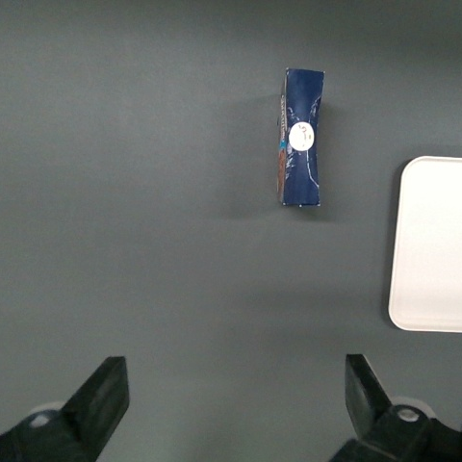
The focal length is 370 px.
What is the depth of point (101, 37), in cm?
50.8
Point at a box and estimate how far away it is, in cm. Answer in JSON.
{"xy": [301, 90], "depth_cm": 44.0}
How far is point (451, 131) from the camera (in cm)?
53.6
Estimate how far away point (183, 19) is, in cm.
50.6
